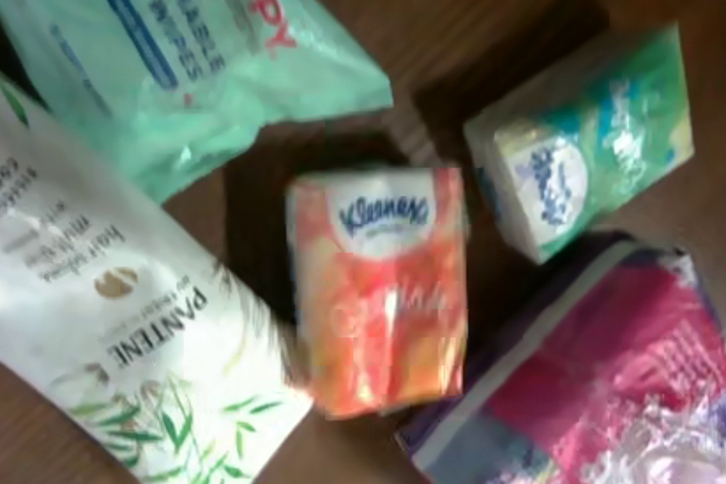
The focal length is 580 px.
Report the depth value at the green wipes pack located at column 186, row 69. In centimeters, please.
In camera coordinates, the green wipes pack located at column 186, row 69 has a depth of 13.2 centimeters.
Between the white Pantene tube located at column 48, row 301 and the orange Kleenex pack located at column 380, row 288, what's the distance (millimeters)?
Measured in 3D, the distance from the white Pantene tube located at column 48, row 301 to the orange Kleenex pack located at column 380, row 288 is 90 millimeters.
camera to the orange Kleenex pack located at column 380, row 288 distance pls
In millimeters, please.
From the viewpoint of this photo, the orange Kleenex pack located at column 380, row 288 is 176 millimeters away.
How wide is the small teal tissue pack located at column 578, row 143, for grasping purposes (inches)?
Edge to edge, the small teal tissue pack located at column 578, row 143 spans 3.0 inches.
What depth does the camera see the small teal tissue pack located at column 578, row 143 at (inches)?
The camera is separated from the small teal tissue pack located at column 578, row 143 by 7.1 inches.
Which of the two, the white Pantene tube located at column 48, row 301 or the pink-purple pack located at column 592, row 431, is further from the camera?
Checking the white Pantene tube located at column 48, row 301 against the pink-purple pack located at column 592, row 431, the farther from the camera turns out to be the pink-purple pack.
